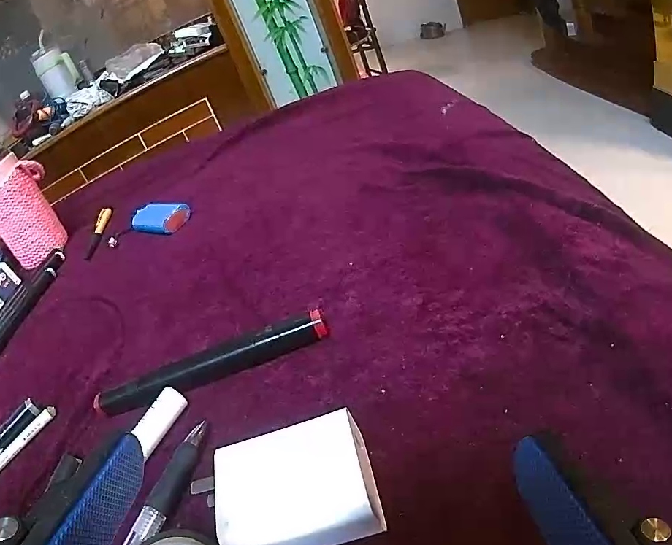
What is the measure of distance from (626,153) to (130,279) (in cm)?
198.3

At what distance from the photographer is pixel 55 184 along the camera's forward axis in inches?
43.07

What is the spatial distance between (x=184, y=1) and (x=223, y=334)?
120.6 centimetres

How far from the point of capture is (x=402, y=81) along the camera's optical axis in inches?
21.61

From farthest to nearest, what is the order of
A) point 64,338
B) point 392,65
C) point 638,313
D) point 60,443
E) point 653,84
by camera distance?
point 392,65
point 653,84
point 64,338
point 60,443
point 638,313

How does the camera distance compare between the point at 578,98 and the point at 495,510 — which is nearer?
the point at 495,510

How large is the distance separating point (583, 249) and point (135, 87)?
3.815 ft

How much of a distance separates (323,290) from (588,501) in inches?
8.28

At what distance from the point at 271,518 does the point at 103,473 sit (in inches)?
2.91

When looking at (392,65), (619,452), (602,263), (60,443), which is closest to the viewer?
(619,452)

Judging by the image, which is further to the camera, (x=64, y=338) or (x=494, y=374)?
(x=64, y=338)

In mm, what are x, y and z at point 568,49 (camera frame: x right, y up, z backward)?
(1563, 1526, -2468)

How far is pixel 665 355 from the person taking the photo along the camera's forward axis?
149mm

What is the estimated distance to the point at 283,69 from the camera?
4.075 ft

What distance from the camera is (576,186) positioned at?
25.9 cm

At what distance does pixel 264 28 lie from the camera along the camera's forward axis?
1.16 meters

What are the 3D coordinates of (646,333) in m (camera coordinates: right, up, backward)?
(0.136, -0.024, -0.161)

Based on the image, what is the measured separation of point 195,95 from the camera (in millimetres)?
1092

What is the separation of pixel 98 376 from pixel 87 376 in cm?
1.2

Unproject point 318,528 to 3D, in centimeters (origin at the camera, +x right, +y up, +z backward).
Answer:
(-0.6, -8.4, -13.1)

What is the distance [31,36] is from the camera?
101.4cm

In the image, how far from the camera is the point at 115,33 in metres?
1.08

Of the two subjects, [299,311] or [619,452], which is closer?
[619,452]
